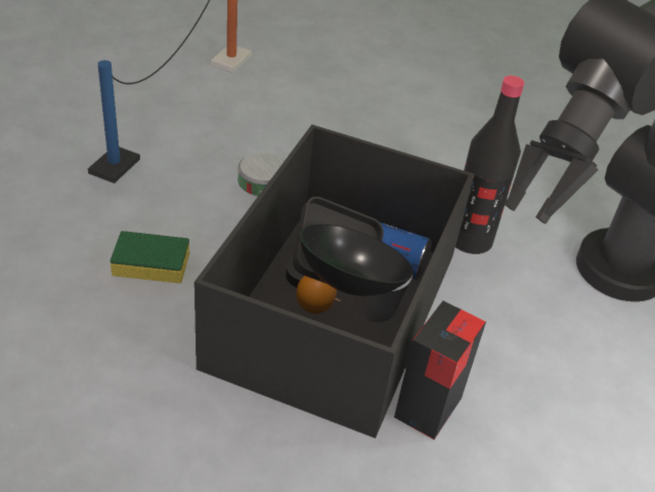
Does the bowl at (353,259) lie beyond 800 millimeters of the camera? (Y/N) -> Y.
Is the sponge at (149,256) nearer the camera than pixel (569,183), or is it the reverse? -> Pixel (569,183), I think.
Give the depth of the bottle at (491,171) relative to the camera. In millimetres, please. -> About 1266 millimeters from the camera.
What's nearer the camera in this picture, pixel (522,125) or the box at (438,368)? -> The box at (438,368), I think.
